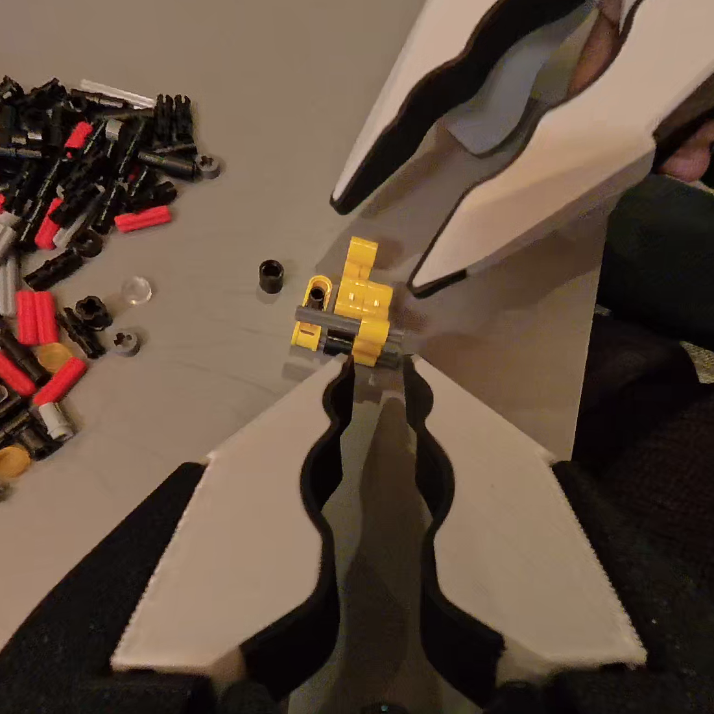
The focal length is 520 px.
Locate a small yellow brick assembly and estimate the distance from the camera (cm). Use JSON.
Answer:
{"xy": [351, 314], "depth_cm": 15.7}

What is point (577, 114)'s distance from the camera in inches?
5.05

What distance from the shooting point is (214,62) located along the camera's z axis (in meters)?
0.204

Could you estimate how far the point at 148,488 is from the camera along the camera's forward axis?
0.143 m

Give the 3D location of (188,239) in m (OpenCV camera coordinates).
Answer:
(-0.053, -0.035, 0.174)

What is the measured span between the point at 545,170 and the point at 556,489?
0.080 m

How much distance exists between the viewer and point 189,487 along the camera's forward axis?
89 millimetres

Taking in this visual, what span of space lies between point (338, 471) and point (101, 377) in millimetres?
81

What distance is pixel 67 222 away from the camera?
0.164 meters

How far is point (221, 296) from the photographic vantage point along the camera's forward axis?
0.553 feet

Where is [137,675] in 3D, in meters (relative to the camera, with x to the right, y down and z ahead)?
(-0.026, 0.039, 0.060)

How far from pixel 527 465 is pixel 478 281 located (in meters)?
0.107

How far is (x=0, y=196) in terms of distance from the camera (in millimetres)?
163

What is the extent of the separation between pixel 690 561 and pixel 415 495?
9.7 centimetres

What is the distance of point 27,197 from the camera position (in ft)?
0.535

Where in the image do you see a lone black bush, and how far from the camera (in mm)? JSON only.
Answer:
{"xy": [272, 276], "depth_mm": 165}
